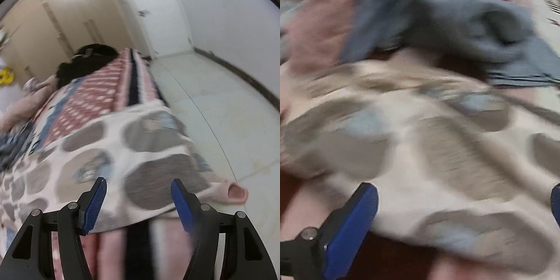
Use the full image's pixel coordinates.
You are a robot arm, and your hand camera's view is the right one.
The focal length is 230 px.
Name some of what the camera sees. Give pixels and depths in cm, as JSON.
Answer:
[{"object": "spotted pants", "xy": [466, 137], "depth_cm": 20.7}]

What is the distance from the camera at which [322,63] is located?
0.768ft

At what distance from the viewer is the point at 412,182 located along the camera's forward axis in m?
0.173

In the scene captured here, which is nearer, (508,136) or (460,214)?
(460,214)

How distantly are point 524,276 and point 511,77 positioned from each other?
0.249m

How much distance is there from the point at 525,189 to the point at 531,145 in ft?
0.158

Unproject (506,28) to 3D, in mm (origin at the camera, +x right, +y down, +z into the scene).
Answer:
(110, -147, 265)

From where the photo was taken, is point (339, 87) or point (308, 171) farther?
point (339, 87)

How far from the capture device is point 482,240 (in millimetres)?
154

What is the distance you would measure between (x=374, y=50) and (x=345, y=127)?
158 mm

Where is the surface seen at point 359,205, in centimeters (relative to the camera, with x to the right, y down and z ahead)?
(-2.7, 2.8, 9.7)

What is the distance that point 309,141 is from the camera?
180 mm

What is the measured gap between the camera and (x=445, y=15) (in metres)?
0.235

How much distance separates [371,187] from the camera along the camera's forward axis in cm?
11.2

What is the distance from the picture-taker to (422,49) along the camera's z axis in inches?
12.62

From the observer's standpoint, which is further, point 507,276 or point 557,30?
point 557,30

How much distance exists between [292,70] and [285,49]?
52 mm

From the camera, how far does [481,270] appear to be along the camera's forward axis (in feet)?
0.521
